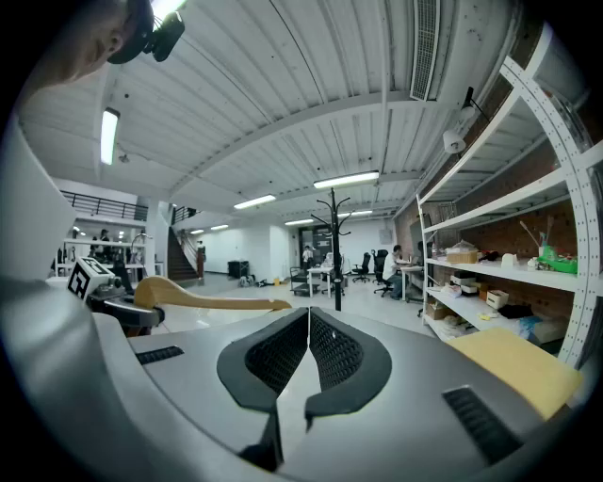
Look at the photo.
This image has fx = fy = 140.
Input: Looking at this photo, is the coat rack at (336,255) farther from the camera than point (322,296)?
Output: no
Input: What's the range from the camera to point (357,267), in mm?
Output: 5643
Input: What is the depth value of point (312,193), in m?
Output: 3.472
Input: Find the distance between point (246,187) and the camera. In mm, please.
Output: 3299
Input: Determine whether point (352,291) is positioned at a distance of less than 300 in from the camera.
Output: yes
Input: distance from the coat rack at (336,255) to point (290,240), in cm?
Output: 480.5
